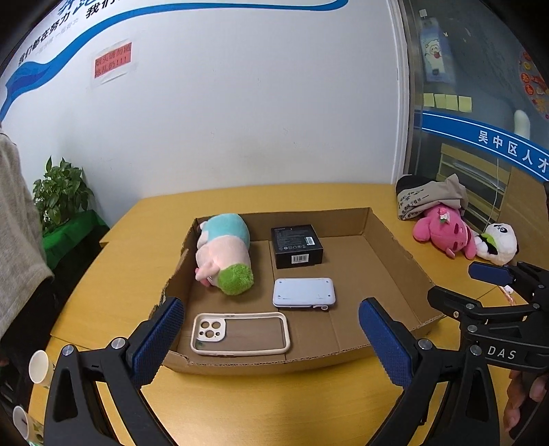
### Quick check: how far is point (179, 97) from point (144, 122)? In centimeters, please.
Approximately 19.7 cm

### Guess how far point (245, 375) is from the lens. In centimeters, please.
Approximately 25.6 cm

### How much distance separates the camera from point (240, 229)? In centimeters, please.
Approximately 42.0 cm

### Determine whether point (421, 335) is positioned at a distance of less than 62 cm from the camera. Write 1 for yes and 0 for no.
1

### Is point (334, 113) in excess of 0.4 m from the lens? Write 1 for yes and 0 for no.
1

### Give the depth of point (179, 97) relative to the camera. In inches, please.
Approximately 27.2 in

